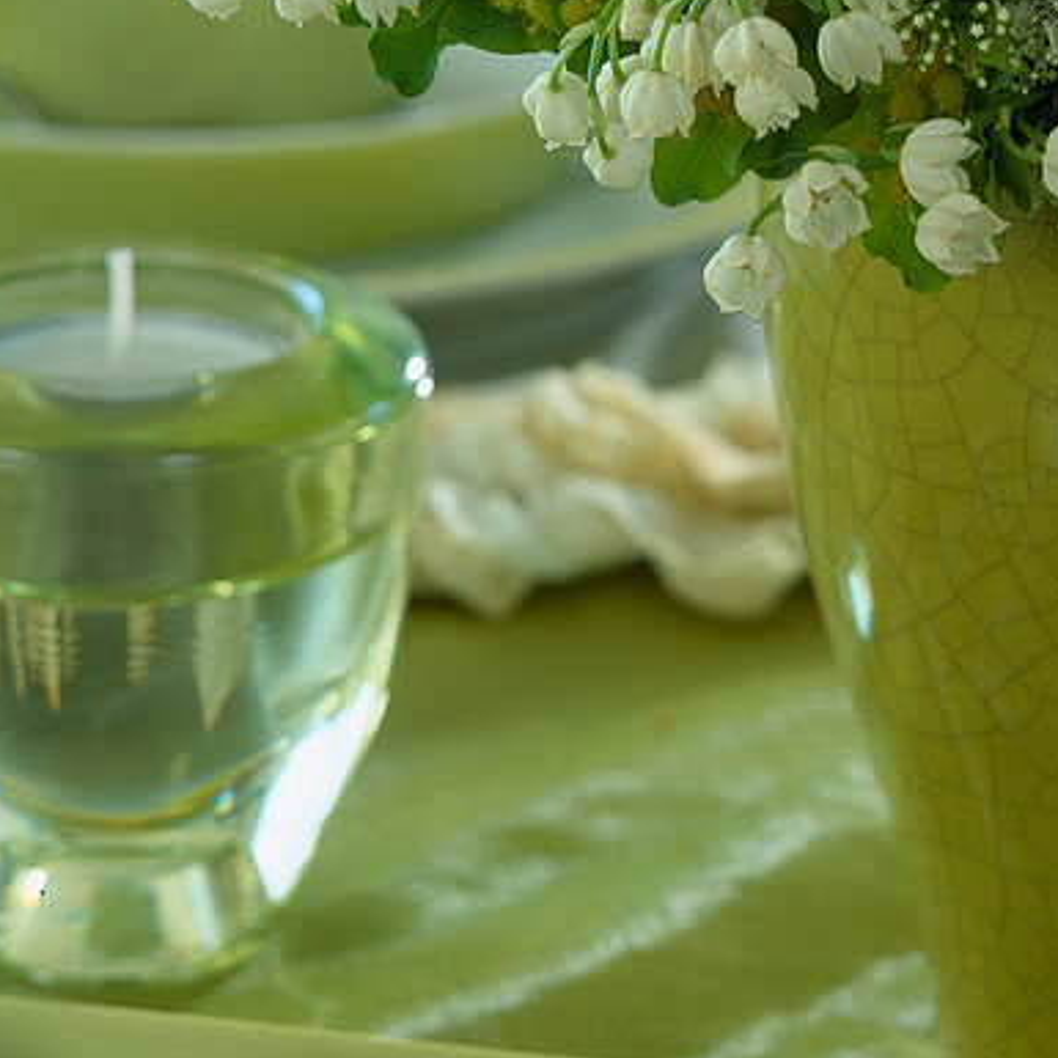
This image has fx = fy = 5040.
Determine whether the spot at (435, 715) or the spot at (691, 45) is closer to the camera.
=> spot at (691, 45)
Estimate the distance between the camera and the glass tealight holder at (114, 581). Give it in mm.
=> 568
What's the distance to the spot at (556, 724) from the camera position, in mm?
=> 632
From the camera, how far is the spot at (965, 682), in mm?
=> 540
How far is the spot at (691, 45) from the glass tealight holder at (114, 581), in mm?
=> 120
